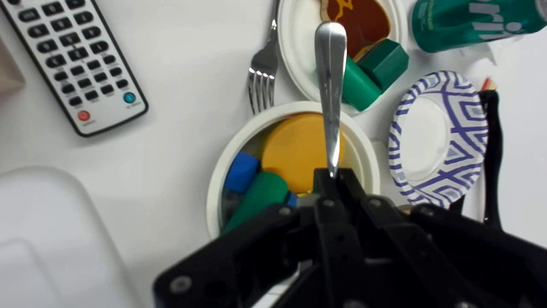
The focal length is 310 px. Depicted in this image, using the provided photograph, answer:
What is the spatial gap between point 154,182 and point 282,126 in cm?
11.9

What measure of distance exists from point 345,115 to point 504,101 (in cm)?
29.9

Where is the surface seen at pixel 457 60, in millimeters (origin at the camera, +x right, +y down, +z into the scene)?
(226, -117, 390)

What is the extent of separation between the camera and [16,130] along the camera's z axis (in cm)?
21.7

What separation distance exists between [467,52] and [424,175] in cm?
16.0

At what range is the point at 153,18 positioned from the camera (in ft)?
0.801

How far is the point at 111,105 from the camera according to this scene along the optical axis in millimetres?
221

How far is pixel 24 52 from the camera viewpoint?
0.698 ft

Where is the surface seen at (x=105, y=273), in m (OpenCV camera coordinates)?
(-0.137, 0.095, 0.252)

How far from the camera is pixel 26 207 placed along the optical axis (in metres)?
0.225

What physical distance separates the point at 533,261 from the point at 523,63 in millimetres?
477

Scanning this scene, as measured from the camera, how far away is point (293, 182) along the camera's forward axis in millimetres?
288

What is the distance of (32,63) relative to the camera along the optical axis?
0.706ft

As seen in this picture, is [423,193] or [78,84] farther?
[423,193]

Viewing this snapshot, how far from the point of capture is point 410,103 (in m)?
0.318

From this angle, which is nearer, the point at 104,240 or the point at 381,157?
the point at 104,240

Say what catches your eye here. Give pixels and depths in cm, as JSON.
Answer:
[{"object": "white bowl", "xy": [214, 190], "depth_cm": 26.9}]

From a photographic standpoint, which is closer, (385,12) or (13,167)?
(13,167)
